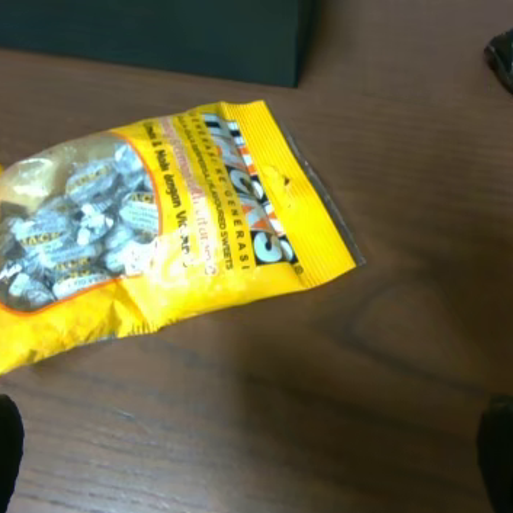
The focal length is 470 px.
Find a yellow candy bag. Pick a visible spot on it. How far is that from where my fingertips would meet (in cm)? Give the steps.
Where the fingertips would meet: pixel (246, 432), depth ≈ 9.5 cm
Yellow candy bag: pixel (162, 223), depth ≈ 18.8 cm
Ahead = object depth - fingertip depth = 18.8 - 9.5 = 9.3 cm
Right of the fingertips ≈ -3.4 cm
Down from the fingertips ≈ -4.9 cm
Straight-line distance = sqrt(ahead^2 + right^2 + down^2) = sqrt(9.3^2 + (-3.4)^2 + (-4.9)^2) = 11.0 cm
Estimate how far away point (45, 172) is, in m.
0.197
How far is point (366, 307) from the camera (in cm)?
20.8
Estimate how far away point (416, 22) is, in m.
0.269
